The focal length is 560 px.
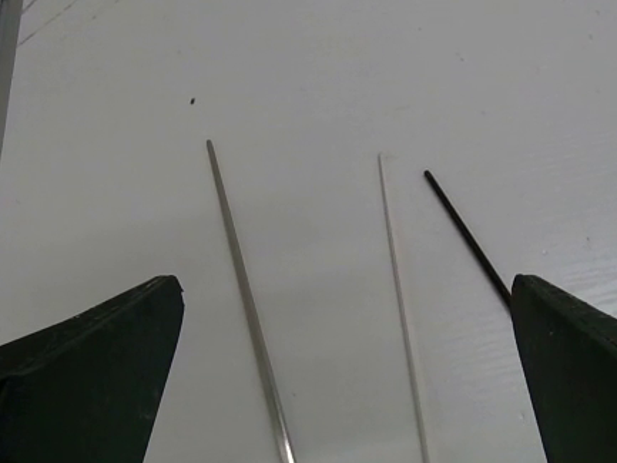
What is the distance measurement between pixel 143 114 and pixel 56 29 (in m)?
0.121

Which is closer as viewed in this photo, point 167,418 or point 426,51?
point 167,418

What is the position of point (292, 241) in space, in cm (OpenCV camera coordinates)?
(-0.8, 0.5, 30.7)

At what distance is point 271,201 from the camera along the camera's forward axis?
321 millimetres

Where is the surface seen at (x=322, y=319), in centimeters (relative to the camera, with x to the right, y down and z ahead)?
(0.8, 4.5, 28.4)

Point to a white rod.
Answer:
[408,335]

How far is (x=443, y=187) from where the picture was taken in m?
0.300

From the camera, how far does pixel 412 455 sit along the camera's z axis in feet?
0.811

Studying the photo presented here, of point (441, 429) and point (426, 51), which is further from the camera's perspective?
point (426, 51)

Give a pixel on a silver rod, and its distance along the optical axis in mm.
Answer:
[257,334], 289 mm

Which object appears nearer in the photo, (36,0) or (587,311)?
(587,311)

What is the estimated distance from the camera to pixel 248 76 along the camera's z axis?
0.366 meters

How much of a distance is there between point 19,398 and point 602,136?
0.979ft

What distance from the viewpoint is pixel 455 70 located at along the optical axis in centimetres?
33.1

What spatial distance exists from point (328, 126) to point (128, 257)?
13.8 centimetres

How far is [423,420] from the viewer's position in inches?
9.91

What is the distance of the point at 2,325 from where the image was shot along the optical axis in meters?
0.328

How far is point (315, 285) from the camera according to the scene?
293mm

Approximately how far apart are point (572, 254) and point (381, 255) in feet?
0.316
